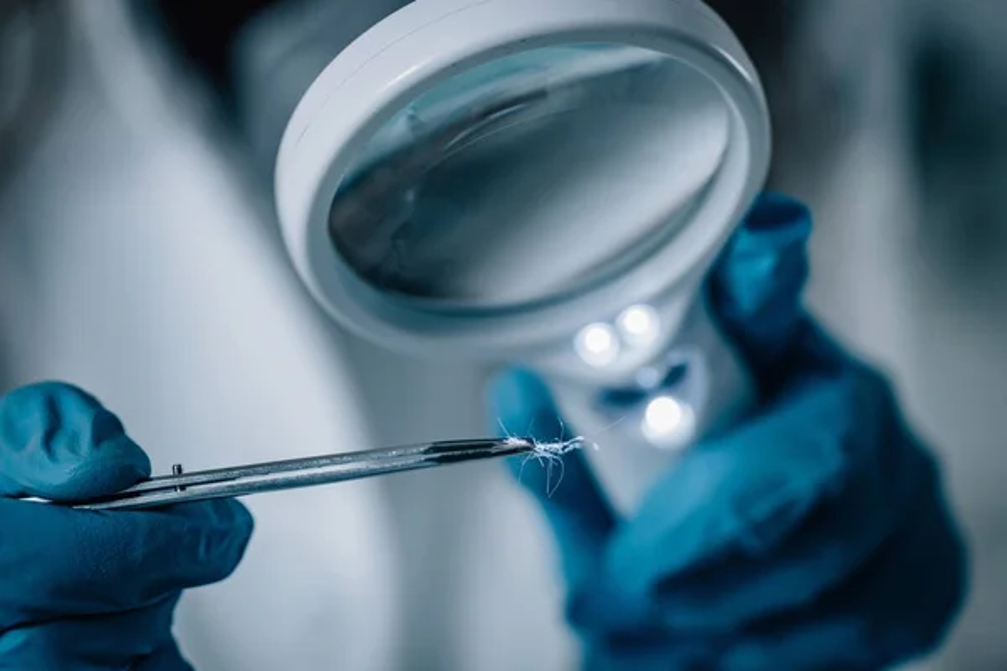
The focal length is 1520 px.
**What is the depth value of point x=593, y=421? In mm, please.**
About 373 millimeters.

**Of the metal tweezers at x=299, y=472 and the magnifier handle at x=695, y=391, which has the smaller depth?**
The metal tweezers.

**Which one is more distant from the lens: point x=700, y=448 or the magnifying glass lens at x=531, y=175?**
Point x=700, y=448.

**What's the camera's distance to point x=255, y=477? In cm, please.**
About 28.1 centimeters.

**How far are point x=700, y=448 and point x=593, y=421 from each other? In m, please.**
About 0.029 meters.

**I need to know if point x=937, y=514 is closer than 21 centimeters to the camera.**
Nope.

